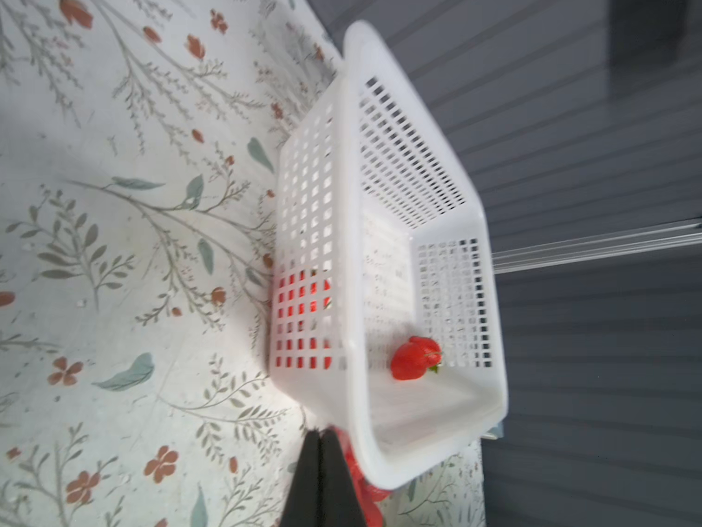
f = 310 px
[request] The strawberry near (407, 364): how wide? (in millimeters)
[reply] 39 mm
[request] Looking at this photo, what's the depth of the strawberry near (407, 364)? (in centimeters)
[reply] 35.9 cm
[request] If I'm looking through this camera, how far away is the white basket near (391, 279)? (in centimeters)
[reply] 41.5 cm
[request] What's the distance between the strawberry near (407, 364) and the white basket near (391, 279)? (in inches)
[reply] 4.2 in
